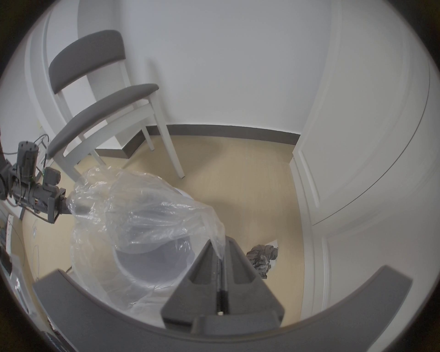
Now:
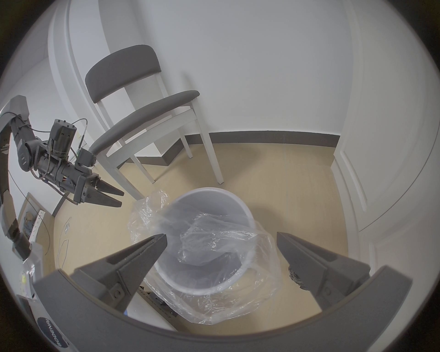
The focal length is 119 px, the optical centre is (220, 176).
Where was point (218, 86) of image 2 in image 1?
[184, 77]
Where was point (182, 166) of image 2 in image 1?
[144, 159]
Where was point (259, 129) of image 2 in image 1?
[222, 123]
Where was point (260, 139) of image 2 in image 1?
[223, 133]
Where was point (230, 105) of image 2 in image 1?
[195, 97]
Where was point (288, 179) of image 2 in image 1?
[247, 174]
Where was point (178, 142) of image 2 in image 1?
[139, 134]
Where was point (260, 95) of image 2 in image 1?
[226, 90]
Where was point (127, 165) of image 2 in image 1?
[85, 159]
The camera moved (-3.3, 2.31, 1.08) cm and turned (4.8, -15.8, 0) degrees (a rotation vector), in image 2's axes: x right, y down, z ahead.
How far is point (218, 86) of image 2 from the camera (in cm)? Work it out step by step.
Same point in image 1: (184, 77)
Lens distortion: too large to triangulate
Depth ≈ 60.0 cm
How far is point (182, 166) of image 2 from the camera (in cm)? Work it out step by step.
Same point in image 1: (144, 159)
Lens distortion: too large to triangulate
Depth ≈ 81.5 cm
